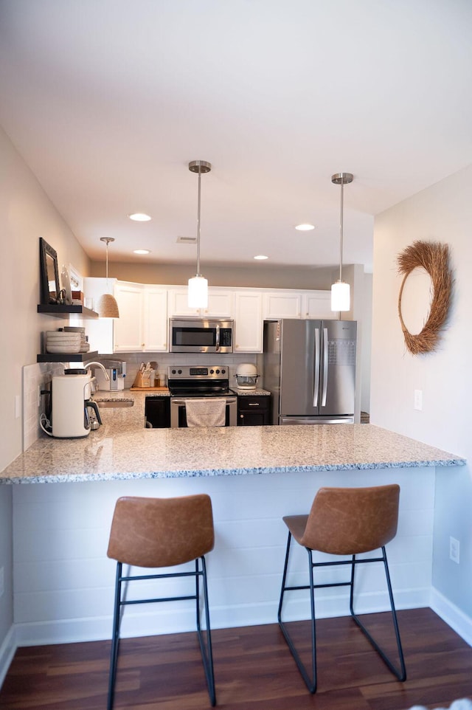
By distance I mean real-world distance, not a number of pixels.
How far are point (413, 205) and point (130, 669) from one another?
2784 millimetres

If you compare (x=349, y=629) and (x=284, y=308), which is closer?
(x=349, y=629)

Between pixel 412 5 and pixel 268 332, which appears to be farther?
pixel 268 332

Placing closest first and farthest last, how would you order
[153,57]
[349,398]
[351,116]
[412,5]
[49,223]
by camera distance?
[412,5]
[153,57]
[351,116]
[49,223]
[349,398]

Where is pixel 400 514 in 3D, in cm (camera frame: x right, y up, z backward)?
(90, -88, -243)

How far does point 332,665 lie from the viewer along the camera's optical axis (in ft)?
6.56

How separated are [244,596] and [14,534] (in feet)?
3.84

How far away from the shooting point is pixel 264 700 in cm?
179

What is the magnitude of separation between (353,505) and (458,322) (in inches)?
42.6

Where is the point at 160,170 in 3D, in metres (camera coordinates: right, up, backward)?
(-0.39, 0.96, -2.30)

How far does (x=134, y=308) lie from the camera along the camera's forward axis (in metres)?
4.73

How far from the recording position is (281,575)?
232cm

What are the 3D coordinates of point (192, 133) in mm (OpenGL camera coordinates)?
(-188, 948, -1902)

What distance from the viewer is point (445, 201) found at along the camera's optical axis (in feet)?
7.66

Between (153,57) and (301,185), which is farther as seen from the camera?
(301,185)

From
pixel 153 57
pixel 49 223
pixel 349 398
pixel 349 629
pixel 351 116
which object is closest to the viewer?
pixel 153 57

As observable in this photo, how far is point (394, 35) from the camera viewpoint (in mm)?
1279

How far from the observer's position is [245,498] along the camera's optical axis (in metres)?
2.26

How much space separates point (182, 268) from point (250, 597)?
3.72 metres

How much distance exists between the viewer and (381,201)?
274cm

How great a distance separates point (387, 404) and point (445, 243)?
3.46ft

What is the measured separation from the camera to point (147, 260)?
16.0 feet

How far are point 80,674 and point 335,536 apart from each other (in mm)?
1249
